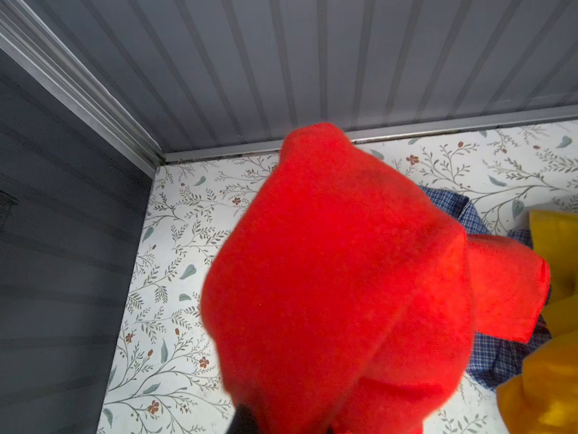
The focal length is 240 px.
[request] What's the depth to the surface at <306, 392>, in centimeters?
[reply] 6.5 centimeters
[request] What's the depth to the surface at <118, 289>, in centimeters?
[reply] 44.1 centimeters
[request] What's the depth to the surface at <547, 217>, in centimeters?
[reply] 32.7 centimeters
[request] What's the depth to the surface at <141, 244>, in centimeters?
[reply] 44.4 centimeters
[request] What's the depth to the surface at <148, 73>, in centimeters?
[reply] 37.2 centimeters
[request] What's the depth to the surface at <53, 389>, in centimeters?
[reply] 32.4 centimeters
